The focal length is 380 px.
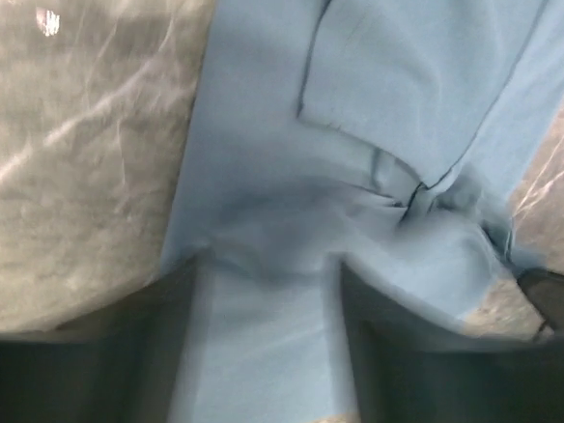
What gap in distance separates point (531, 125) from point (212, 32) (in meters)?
0.274

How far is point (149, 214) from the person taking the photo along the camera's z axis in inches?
6.85

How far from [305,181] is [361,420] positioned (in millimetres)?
149

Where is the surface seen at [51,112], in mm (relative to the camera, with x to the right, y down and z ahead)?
(-86, -37, 140)

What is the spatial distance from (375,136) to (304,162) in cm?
5.0

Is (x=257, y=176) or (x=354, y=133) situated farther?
(x=354, y=133)

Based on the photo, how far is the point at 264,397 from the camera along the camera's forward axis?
26.3 cm

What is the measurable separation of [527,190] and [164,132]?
0.330 metres

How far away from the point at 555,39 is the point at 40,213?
1.146ft

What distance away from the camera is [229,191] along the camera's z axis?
190 millimetres

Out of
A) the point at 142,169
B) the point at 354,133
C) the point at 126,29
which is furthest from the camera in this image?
the point at 354,133

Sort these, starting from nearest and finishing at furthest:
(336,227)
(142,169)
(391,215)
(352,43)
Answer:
(142,169) → (352,43) → (336,227) → (391,215)

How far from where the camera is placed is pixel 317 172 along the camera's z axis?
0.213 metres

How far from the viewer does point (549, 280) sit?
0.242 m

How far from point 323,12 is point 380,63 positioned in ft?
0.151

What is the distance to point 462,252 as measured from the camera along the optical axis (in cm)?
30.3

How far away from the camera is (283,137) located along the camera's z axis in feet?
0.635

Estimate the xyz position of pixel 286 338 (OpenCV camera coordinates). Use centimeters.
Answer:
(0.3, 8.5, 25.3)

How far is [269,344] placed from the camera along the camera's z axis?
0.247 metres

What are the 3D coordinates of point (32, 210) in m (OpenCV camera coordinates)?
(-0.099, -0.001, 0.149)

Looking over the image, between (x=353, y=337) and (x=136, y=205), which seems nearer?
(x=353, y=337)

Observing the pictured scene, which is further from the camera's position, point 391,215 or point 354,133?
point 391,215

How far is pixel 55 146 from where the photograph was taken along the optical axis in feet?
0.476
